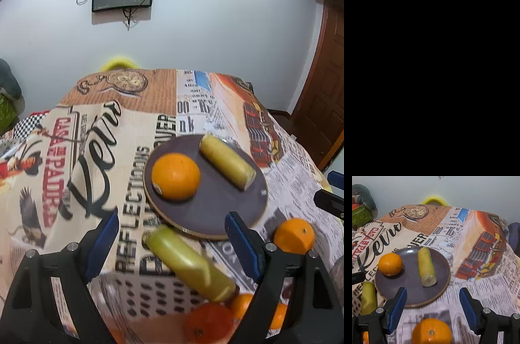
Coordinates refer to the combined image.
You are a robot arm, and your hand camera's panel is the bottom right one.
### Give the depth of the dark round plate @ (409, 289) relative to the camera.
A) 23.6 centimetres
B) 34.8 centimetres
A) 23.6 centimetres

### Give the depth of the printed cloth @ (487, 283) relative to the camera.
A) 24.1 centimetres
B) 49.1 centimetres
A) 24.1 centimetres

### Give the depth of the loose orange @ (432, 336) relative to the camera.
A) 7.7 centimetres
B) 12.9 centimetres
B) 12.9 centimetres

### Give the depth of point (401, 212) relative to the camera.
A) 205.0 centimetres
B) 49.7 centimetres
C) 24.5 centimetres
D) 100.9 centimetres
B) 49.7 centimetres

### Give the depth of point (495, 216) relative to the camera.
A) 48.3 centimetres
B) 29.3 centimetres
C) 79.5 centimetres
A) 48.3 centimetres

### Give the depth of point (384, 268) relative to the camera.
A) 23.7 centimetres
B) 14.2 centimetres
A) 23.7 centimetres

